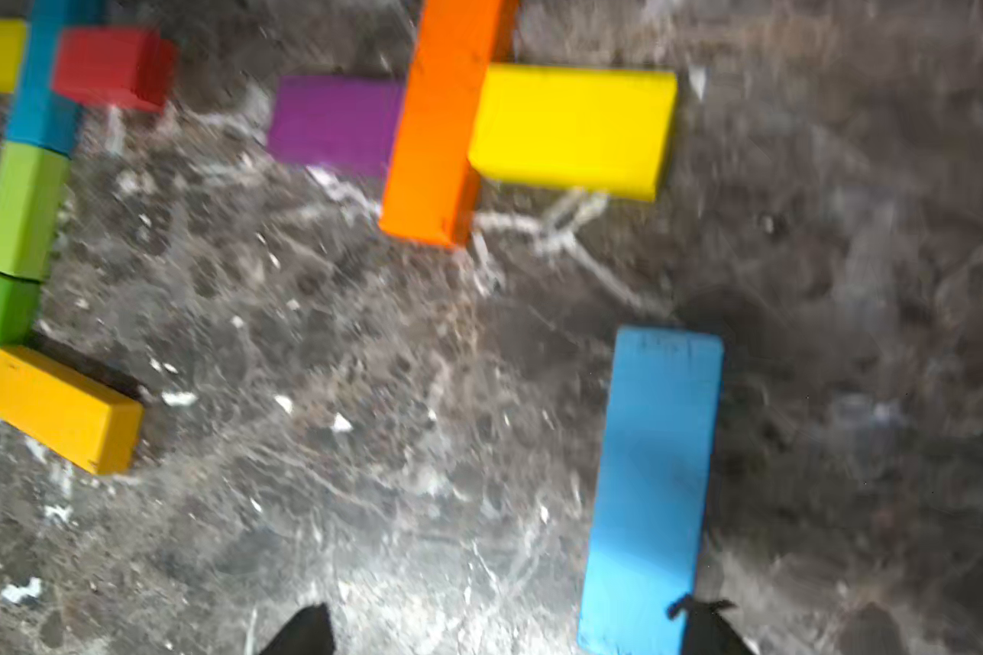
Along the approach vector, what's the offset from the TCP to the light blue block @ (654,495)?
around 0.047 m
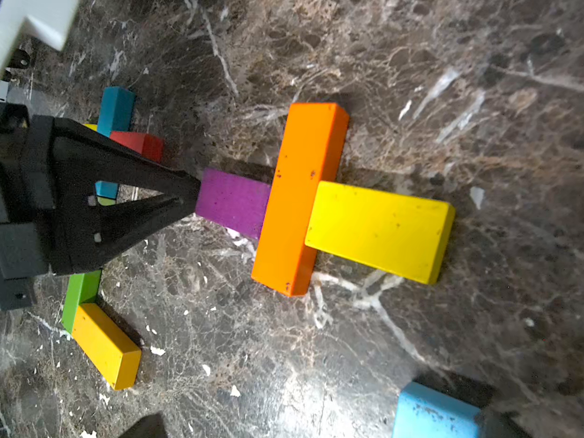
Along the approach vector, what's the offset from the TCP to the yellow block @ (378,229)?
around 0.059 m
